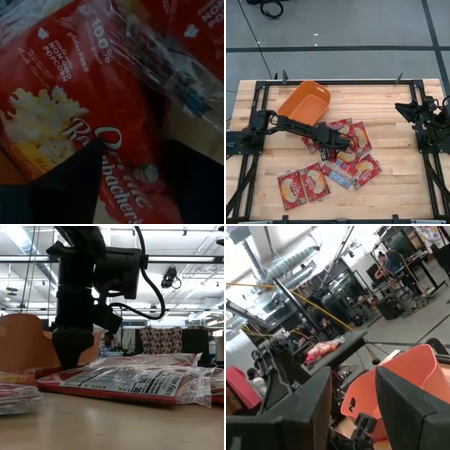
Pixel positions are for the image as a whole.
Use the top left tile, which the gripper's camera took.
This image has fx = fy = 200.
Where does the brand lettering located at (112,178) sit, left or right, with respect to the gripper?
From what I can see, left.

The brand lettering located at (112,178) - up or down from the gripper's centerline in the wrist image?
The answer is down.

